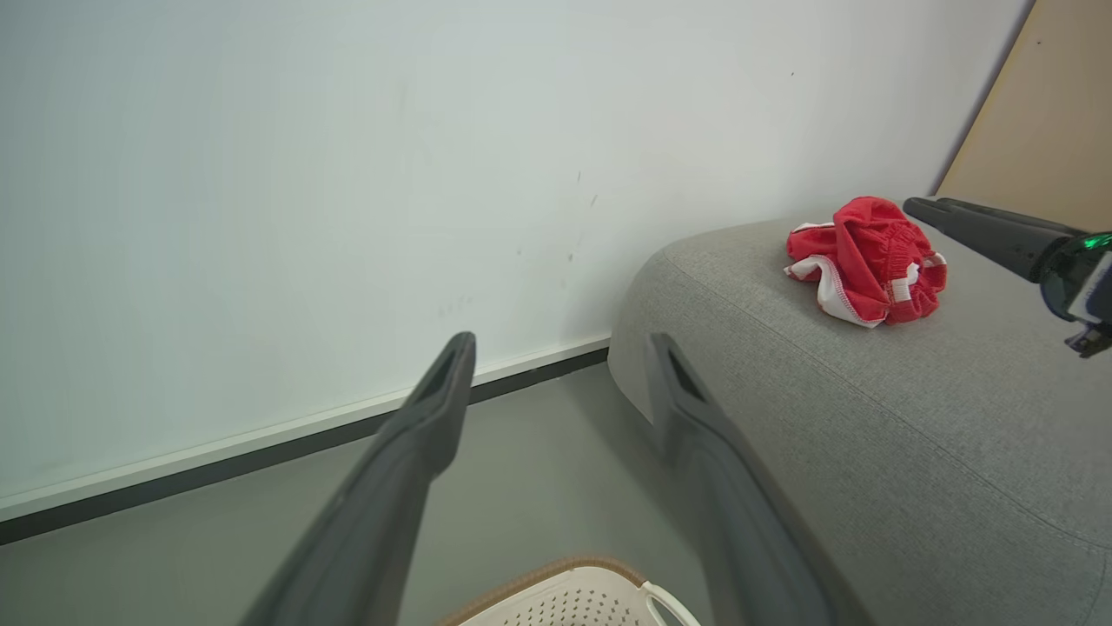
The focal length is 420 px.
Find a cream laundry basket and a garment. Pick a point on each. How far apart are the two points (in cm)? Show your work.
Cream laundry basket: pixel (585, 592), depth ~ 41.2 cm
Garment: pixel (866, 255), depth ~ 41.7 cm
Offset in the image plane ~ 44.2 cm
Depth offset = 41.7 - 41.2 = 0.5 cm
Total distance = sqrt(offset in the image plane**2 + depth offset**2) = sqrt(44.2**2 + 0.5**2) = 44.2 cm
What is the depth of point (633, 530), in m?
0.580
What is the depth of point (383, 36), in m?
0.397
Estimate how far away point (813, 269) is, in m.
0.451
